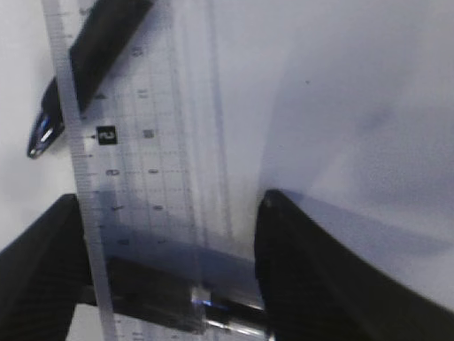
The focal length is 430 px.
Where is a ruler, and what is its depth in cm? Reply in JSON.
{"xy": [148, 150], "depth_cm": 11.1}
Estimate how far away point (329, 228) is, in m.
0.119
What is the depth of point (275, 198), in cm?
11.0
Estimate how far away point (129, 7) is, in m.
0.099
